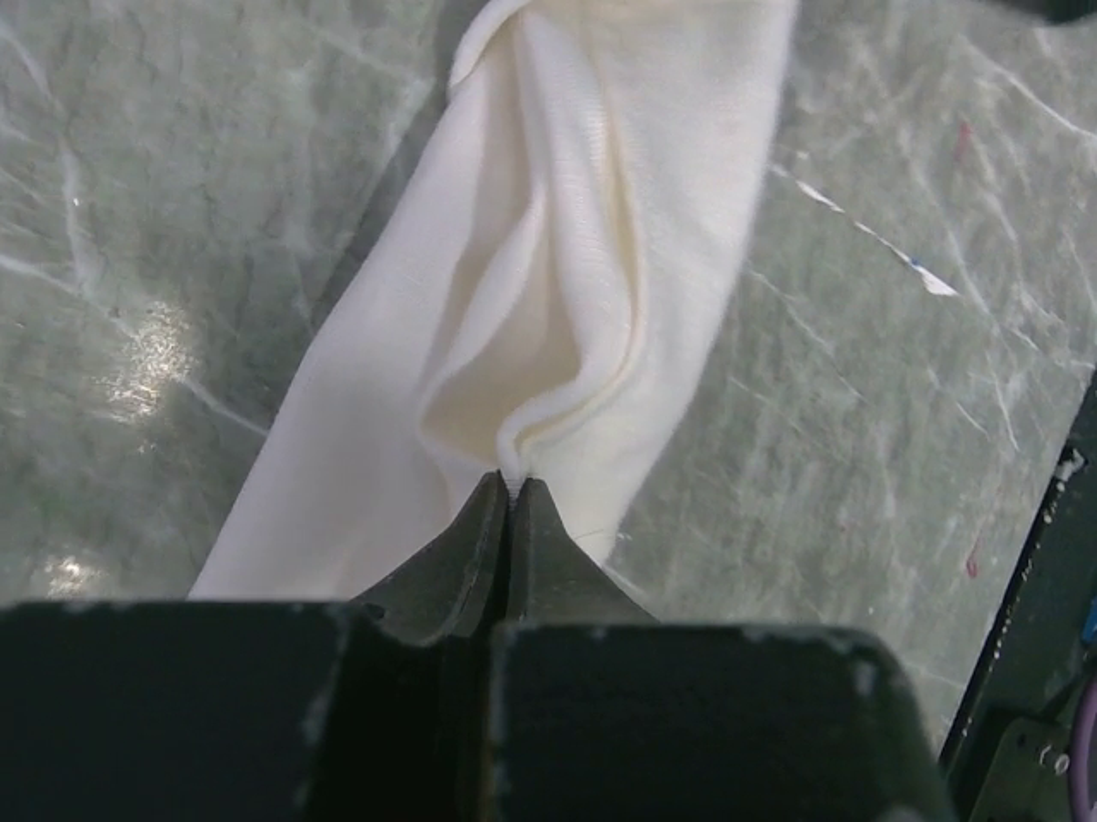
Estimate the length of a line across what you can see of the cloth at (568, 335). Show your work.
Actual span ≈ 9.4 cm
Edge pixels: (378, 241), (691, 396)
Span in the image = sqrt((691 - 378)^2 + (396 - 241)^2) = 349 px
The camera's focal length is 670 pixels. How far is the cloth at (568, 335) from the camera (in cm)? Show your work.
Depth = focal length * actual span / span in the image = 670 * 9.4 / 349 = 18.0 cm
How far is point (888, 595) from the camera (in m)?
0.264
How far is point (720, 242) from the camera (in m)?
0.187
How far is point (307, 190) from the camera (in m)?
0.157
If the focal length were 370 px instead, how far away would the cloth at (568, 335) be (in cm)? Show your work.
Depth = focal length * actual span / span in the image = 370 * 9.4 / 349 = 10.0 cm
